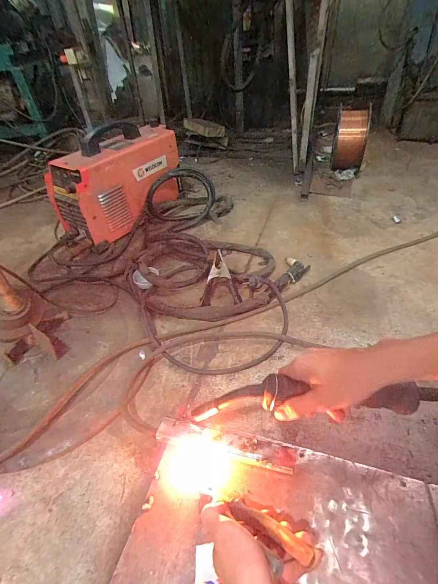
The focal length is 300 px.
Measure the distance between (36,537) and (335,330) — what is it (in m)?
0.613

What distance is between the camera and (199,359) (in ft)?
2.031

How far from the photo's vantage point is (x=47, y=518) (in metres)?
0.433

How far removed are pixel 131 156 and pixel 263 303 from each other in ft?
1.956

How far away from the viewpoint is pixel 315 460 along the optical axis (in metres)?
0.432

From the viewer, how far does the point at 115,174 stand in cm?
86.5

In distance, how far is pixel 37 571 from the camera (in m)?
0.391

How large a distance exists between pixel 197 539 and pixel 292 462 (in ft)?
0.517

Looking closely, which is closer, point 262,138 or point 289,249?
point 289,249

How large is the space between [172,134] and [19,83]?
1127 millimetres

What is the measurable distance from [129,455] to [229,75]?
161.0 cm

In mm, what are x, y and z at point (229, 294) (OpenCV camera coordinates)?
(25, 5, 748)

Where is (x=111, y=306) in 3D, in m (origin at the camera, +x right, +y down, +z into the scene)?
(-0.253, 0.033, 0.711)

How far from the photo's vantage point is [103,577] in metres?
0.380

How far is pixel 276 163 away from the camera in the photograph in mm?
1289

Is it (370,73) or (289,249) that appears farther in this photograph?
(370,73)

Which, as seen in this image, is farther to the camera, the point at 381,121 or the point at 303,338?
the point at 381,121

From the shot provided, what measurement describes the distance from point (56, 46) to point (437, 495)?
2.420 metres

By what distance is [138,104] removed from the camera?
6.935ft

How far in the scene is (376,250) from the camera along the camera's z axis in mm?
845

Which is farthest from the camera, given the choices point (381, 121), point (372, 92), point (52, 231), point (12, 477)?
point (372, 92)

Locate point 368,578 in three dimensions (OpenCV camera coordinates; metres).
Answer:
(0.168, 0.323, 0.340)

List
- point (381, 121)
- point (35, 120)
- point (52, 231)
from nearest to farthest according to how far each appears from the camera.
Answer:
point (52, 231)
point (381, 121)
point (35, 120)
